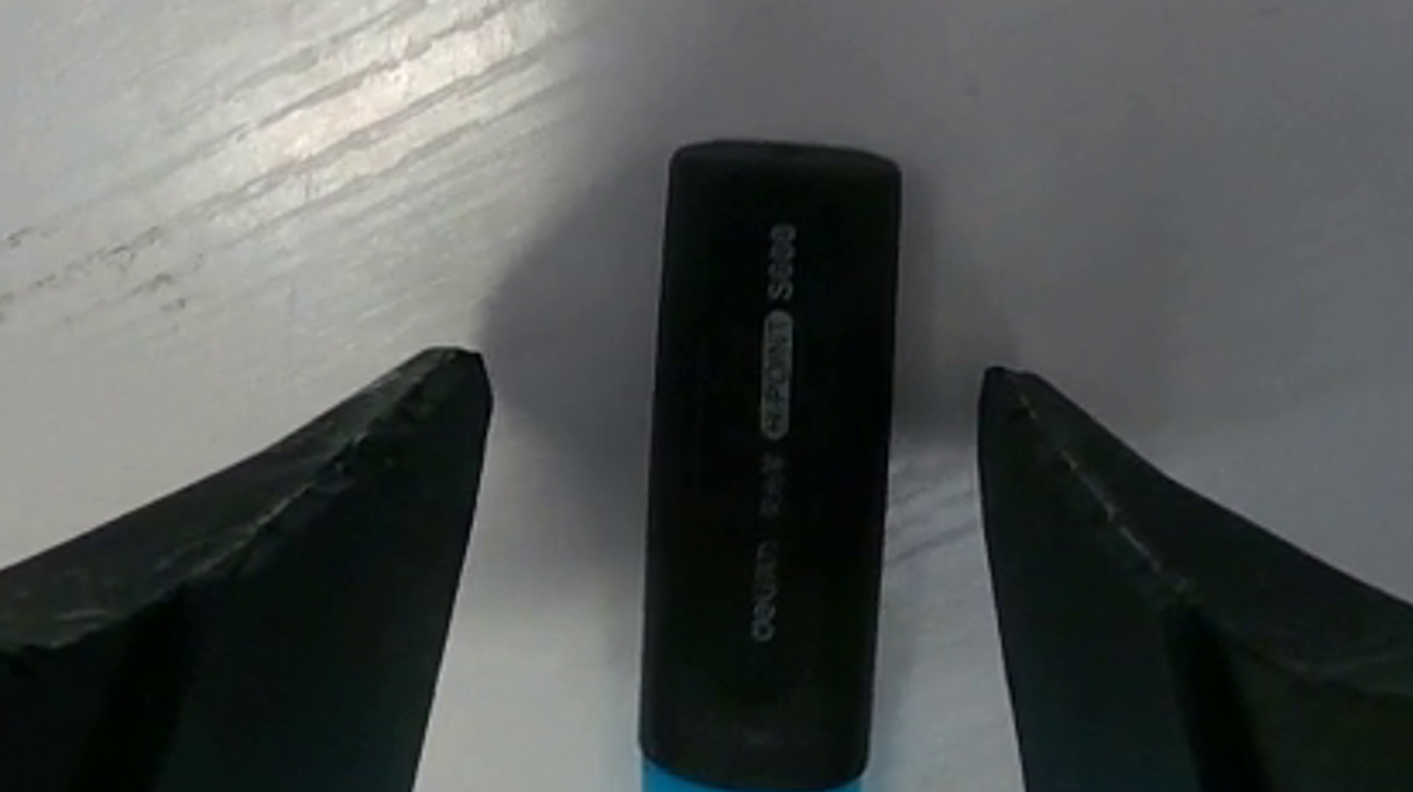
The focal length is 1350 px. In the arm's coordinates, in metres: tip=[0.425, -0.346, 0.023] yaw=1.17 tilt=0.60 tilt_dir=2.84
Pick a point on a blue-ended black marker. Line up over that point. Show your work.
Blue-ended black marker: pixel (783, 234)
Spot straight below the gripper: (723, 389)
Error right in the picture ≈ 0.007 m
Error up in the picture ≈ 0.020 m
Picture right, in the arm's axes = (cos(yaw), sin(yaw)) = (cos(1.17), sin(1.17)) = (0.390, 0.921)
Picture up, in the arm's axes = (-sin(yaw), cos(yaw)) = (-0.921, 0.390)
Move = error right * picture right + error up * picture up = 0.007 * (0.390, 0.921) + 0.020 * (-0.921, 0.390) = (-0.016, 0.014) m
Target = tip + move = (0.425, -0.346) + (-0.016, 0.014) = (0.409, -0.332) m
Length of the move = sqrt((-0.016)^2 + 0.014^2) = 0.021 m
Lined up before the move (within 0.02 m)? 0.021 >= 0.02, so no
